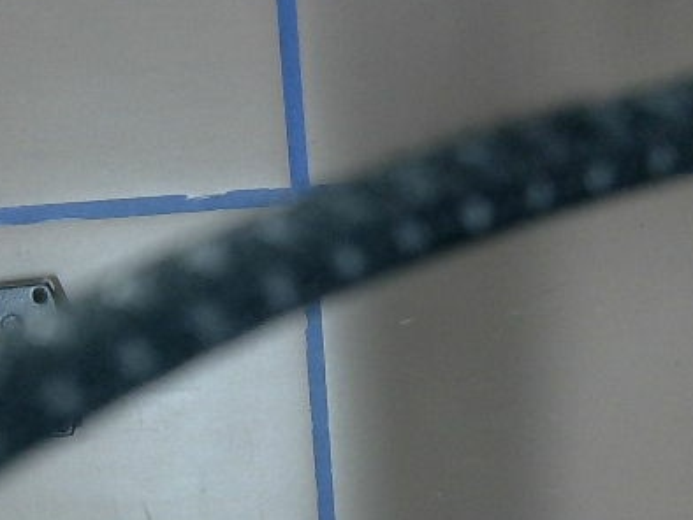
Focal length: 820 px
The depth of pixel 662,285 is 0.455m.
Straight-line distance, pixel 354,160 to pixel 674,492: 0.264m.
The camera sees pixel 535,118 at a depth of 0.441m.
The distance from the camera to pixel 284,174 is 0.443m.
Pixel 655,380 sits 0.462m from the camera.
